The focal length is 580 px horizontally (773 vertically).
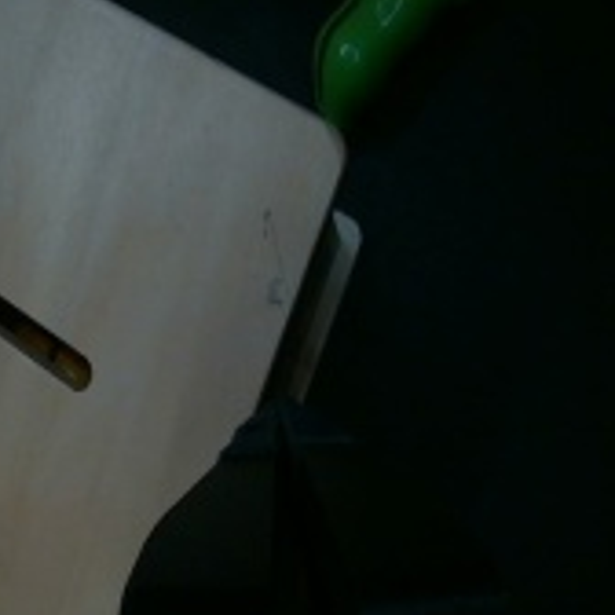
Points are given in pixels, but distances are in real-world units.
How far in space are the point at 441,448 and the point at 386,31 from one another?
0.124 meters

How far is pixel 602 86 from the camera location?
0.773 feet

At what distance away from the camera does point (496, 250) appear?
0.774 ft

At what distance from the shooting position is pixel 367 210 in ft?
0.798

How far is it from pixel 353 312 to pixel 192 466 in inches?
4.67

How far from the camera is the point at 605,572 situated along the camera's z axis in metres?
0.224

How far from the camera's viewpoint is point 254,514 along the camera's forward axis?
0.089 m

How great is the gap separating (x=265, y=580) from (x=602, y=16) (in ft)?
0.754

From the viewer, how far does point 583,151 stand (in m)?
0.235

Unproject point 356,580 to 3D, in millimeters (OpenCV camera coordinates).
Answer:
(6, 27, 75)

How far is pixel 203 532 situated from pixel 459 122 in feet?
0.632

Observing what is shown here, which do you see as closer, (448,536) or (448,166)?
(448,536)

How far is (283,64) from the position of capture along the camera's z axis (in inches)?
9.69

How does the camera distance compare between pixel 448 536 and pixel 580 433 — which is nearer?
pixel 448 536

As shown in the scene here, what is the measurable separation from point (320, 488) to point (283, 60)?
179mm

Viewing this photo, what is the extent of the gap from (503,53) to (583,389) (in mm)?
104

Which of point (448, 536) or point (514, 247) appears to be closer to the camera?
point (448, 536)

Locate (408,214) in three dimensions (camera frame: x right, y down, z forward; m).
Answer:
(0.040, -0.028, 0.241)

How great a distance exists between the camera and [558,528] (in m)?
0.227

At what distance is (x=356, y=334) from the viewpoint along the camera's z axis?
0.241 meters

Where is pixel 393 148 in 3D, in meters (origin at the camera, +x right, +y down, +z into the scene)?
(0.035, -0.048, 0.243)
